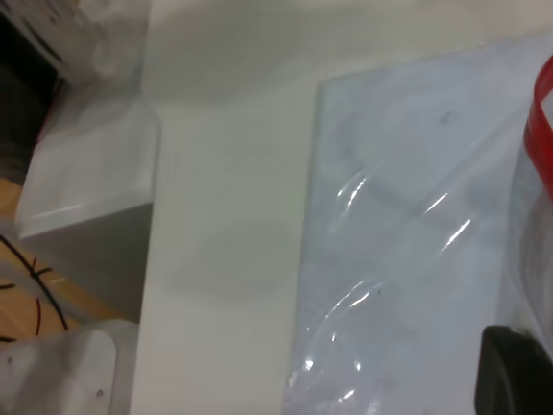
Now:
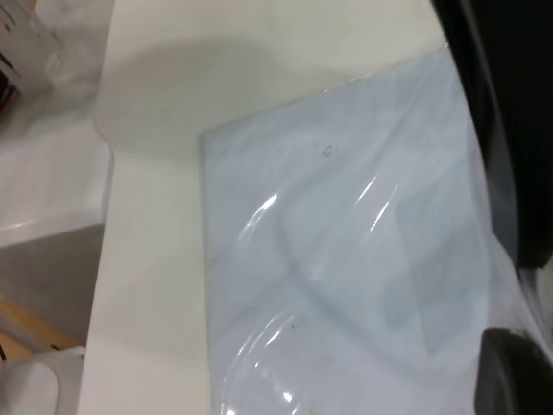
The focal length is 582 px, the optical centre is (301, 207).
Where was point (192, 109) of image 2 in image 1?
[229, 77]
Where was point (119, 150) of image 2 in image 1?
[164, 118]
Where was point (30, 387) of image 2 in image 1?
[90, 353]
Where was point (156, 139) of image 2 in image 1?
[197, 107]
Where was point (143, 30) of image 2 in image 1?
[182, 9]
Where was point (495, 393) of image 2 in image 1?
on the gripper
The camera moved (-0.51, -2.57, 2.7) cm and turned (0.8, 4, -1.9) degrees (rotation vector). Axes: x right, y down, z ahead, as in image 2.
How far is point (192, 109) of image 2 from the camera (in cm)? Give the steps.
Same point in image 1: (229, 77)
Lens distortion: small
With the camera's turn undone = (229, 77) rotated by (-0.8, -4, 1.9) degrees = (192, 81)
Shift in y = 81 - 109 = -28 px
Pixels from centre = 81 - 207 = -126 px
Depth = (focal length * move down - pixels from centre * move ahead) / shift = (582 * (-2.57) - (-126) * 2.7) / (-28) = (-1495.74 - (-340.2)) / (-28) = -1155.54 / (-28) = 41.3 cm
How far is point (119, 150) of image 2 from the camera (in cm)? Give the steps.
Same point in image 1: (164, 118)
Lens distortion: small
With the camera's turn undone = (164, 118) rotated by (-0.8, -4, 1.9) degrees = (124, 119)
Shift in y = 119 - 150 = -31 px
Pixels from centre = 119 - 207 = -88 px
Depth = (focal length * move down - pixels from centre * move ahead) / shift = (582 * (-2.57) - (-88) * 2.7) / (-31) = (-1495.74 - (-237.6)) / (-31) = -1258.14 / (-31) = 40.6 cm
